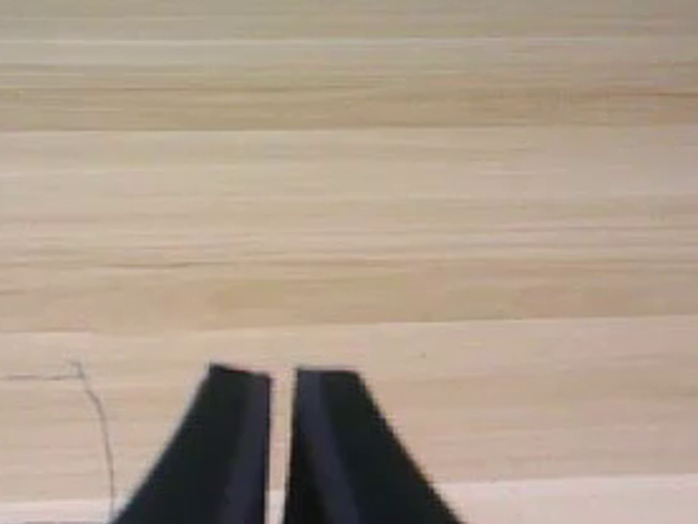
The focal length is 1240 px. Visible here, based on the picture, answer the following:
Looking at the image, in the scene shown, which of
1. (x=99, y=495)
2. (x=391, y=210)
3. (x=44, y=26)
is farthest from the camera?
(x=44, y=26)

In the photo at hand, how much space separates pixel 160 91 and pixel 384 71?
4.63 inches

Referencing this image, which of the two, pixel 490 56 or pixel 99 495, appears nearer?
pixel 99 495

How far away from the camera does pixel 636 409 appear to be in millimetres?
461

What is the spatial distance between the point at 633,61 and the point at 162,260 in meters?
0.302

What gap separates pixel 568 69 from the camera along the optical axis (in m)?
0.657

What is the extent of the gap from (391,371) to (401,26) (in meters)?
0.276

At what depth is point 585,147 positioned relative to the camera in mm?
599

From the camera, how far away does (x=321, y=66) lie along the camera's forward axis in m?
0.640

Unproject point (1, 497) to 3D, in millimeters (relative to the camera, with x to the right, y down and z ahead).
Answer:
(-113, 77, 404)

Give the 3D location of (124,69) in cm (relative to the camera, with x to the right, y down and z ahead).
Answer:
(-11.4, -9.9, 62.3)

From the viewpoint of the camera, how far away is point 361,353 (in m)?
0.472

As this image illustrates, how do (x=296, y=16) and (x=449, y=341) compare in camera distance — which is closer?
(x=449, y=341)

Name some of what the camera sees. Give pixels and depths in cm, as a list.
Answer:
- pencilled square (3, 452): 41.8 cm

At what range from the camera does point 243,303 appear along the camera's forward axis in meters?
0.488

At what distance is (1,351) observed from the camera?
45.6cm

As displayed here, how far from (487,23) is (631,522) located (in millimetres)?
349

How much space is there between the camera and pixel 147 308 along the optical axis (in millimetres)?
481
